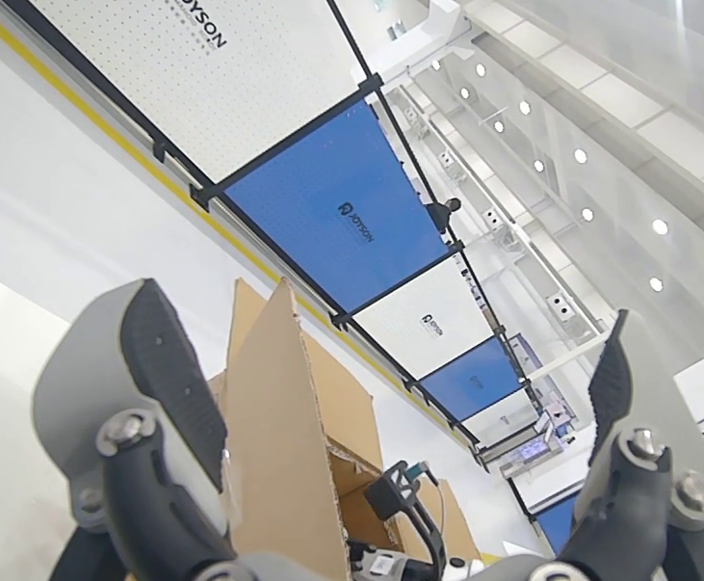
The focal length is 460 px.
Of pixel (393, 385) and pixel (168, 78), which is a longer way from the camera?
pixel (393, 385)

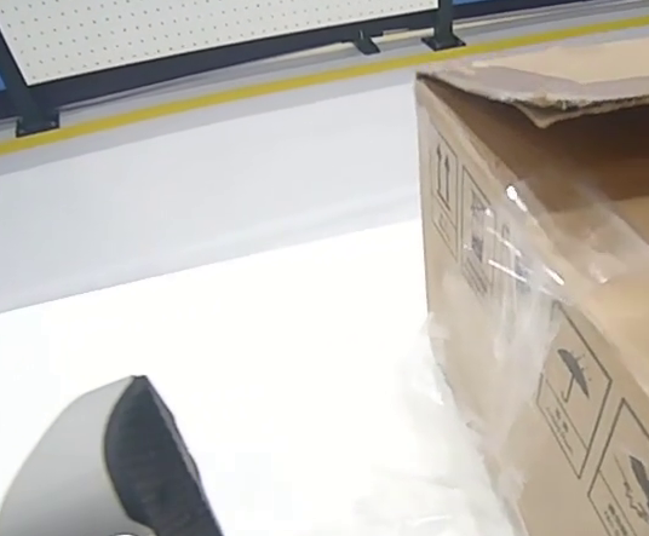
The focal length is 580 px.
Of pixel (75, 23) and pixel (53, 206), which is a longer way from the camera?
pixel (75, 23)

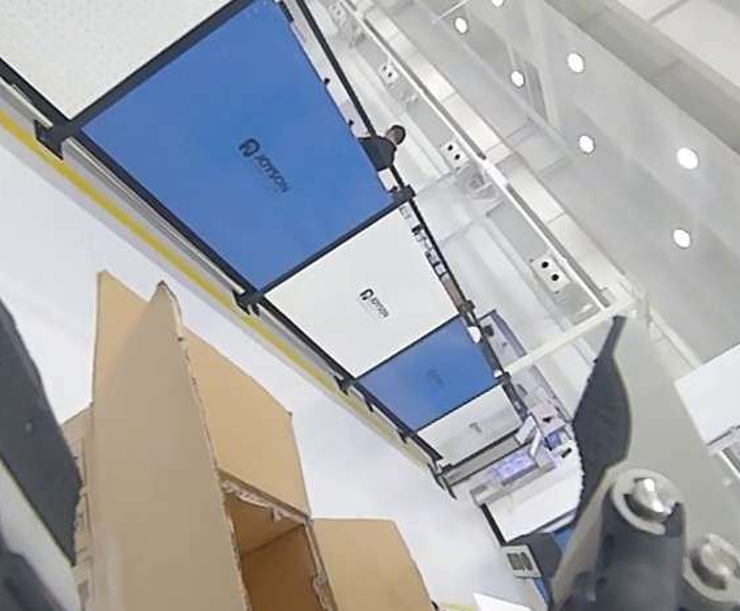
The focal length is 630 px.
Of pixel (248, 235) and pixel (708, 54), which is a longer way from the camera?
pixel (708, 54)

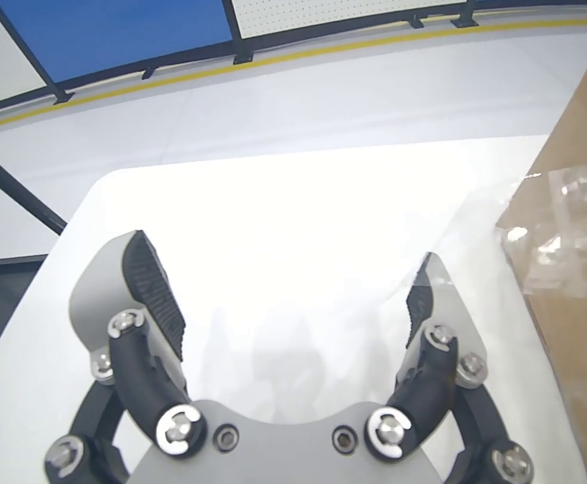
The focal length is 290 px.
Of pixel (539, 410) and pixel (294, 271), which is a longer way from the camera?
pixel (294, 271)

